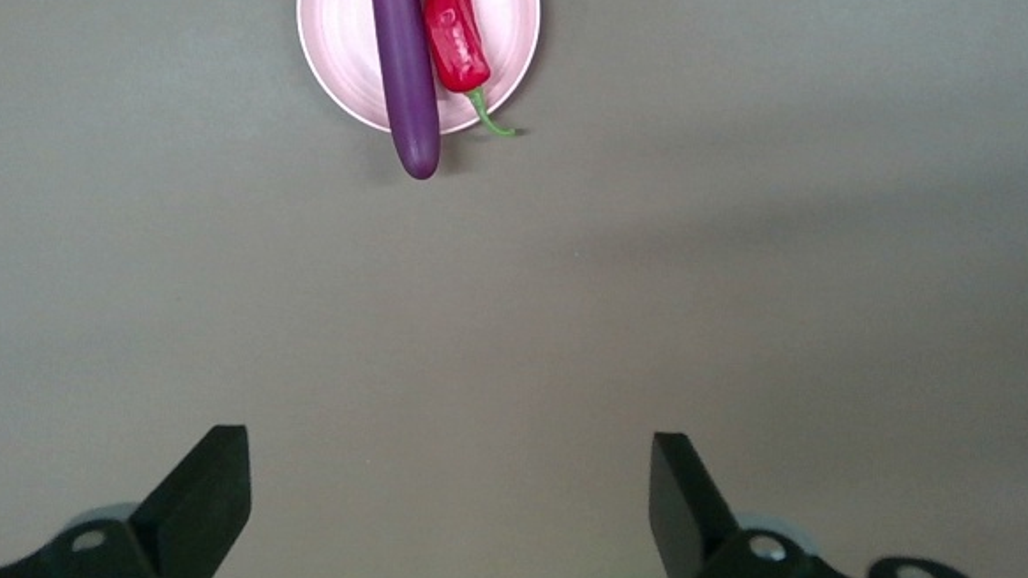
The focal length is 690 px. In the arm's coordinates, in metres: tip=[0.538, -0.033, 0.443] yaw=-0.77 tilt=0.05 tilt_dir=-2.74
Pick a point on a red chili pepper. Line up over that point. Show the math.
Red chili pepper: at (450, 22)
Spot straight below the gripper: (493, 214)
Error right in the picture: about -0.030 m
Error up in the picture: about 0.159 m
Picture right, in the arm's axes = (cos(yaw), sin(yaw)) = (cos(-0.77), sin(-0.77)) = (0.718, -0.696)
Picture up, in the arm's axes = (-sin(yaw), cos(yaw)) = (0.696, 0.718)
Move = error right * picture right + error up * picture up = -0.030 * (0.718, -0.696) + 0.159 * (0.696, 0.718) = (0.089, 0.135) m
Goal = tip + move = (0.538, -0.033) + (0.089, 0.135) = (0.627, 0.102) m
Distance to move = sqrt(0.089^2 + 0.135^2) = 0.162 m
Lined up already (within 0.02 m)? 0.162 >= 0.02, so no
